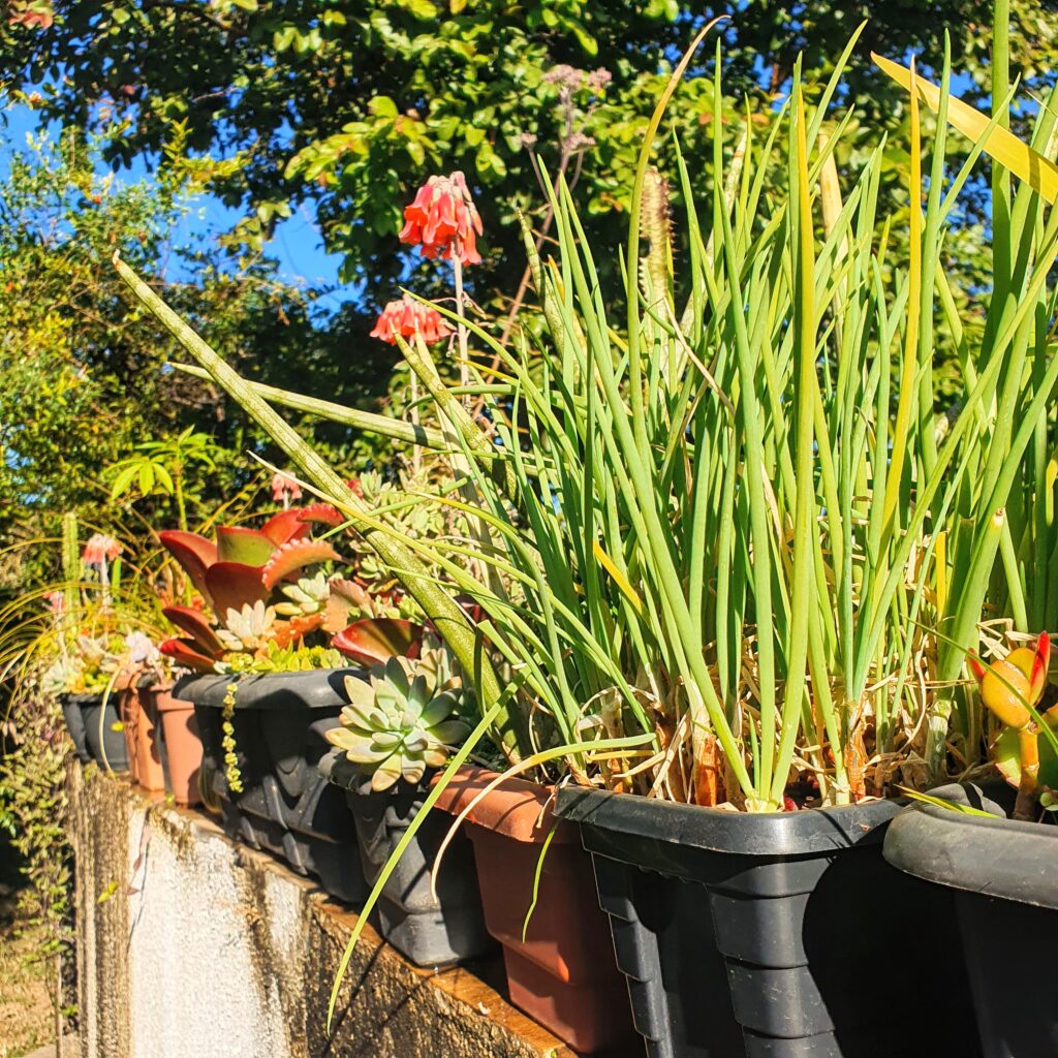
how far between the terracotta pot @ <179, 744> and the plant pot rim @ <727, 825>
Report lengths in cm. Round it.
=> About 128 cm
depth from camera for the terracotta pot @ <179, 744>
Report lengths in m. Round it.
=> About 2.00 m
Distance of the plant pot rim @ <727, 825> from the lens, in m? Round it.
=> About 0.83 m
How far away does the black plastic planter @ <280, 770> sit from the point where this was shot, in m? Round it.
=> About 1.50 m
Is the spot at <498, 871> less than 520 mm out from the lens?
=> Nope
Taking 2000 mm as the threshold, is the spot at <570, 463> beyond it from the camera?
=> Nope
